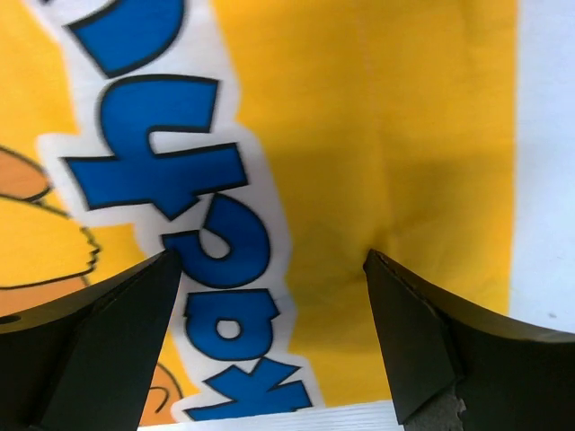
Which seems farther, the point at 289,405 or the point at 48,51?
the point at 289,405

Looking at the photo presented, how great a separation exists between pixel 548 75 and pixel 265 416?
0.207m

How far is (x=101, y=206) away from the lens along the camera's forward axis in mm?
138

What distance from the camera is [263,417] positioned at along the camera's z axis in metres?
0.202

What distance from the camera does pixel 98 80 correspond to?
11.5cm

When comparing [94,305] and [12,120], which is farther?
[12,120]

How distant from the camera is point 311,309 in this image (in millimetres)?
161

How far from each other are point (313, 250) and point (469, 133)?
71 millimetres

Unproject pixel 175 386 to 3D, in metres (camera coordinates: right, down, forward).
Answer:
(-0.061, 0.091, 0.191)

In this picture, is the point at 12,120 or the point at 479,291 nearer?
the point at 12,120

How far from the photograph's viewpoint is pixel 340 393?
0.189 metres

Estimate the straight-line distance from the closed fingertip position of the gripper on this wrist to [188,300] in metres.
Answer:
0.045

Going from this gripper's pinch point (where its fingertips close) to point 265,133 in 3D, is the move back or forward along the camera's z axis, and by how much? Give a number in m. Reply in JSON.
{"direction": "back", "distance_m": 0.028}

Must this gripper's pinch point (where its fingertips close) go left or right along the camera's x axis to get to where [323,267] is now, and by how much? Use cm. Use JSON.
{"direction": "right", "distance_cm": 2.2}

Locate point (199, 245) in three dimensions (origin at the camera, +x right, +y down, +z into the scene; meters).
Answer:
(-0.036, 0.010, 0.146)

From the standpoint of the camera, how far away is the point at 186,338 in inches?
6.80

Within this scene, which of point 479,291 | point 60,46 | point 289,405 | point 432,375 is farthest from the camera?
point 289,405

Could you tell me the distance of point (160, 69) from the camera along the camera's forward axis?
113 millimetres

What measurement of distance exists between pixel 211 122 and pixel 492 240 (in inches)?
4.61

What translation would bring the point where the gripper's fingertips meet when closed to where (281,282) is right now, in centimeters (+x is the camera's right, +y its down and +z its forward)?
(0.4, 1.0, 0.4)

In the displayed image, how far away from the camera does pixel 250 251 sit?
14.6 centimetres

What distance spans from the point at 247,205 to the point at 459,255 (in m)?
0.088

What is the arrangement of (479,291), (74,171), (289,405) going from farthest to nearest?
(289,405), (479,291), (74,171)

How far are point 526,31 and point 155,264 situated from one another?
0.462 feet

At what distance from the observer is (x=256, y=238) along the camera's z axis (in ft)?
0.469

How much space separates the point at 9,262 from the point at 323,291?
0.139 m

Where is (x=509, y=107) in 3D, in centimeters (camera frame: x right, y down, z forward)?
(7.3, -3.7, 11.5)
